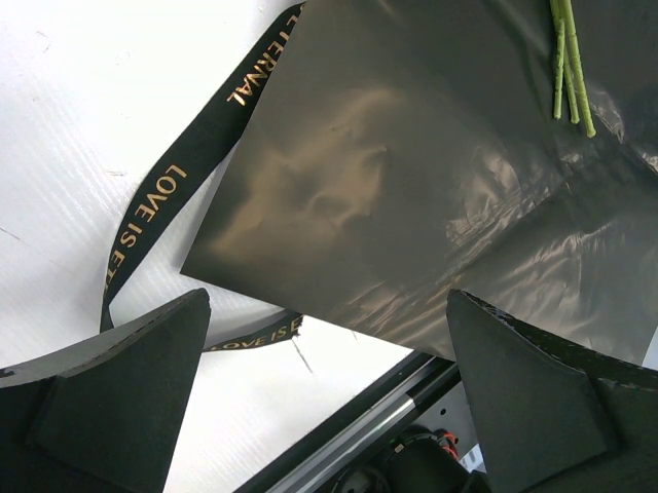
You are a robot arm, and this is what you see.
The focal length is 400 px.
the flat black paper sheet located at [410, 184] camera distance ... 0.286 m
the white table located at [82, 124] distance to camera ... 0.192 m
the spot at [339, 434] observed depth ... 0.301 m
the spot at [170, 358]/the spot at [50, 143] farther from lens ... The spot at [50, 143]
depth diff the spot at [580, 234] - the spot at [254, 136] ... 0.145 m
depth at the spot at [63, 230] ... 0.196 m
the spot at [481, 261] distance from lens ... 0.330 m
